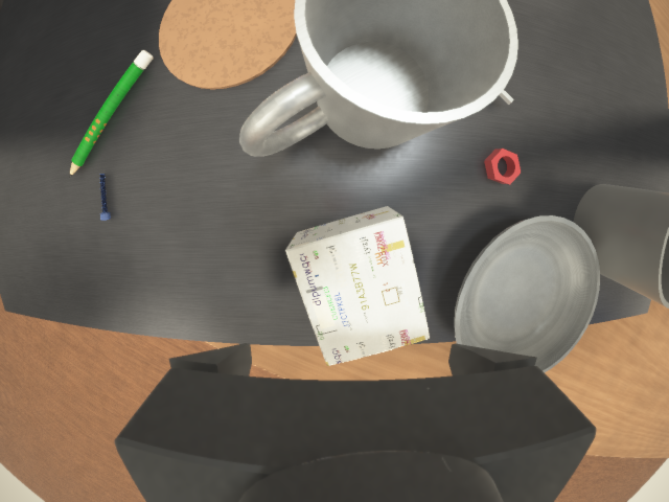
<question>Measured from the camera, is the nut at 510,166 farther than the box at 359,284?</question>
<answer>Yes.</answer>
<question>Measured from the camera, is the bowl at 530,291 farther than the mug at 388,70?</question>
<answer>Yes.</answer>
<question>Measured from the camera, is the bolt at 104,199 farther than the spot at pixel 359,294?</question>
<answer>Yes.</answer>
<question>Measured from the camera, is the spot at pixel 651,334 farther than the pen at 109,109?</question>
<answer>Yes.</answer>
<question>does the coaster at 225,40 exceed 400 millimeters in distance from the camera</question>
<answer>No.</answer>
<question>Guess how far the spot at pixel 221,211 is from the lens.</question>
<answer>I'd say 7.3 inches.</answer>
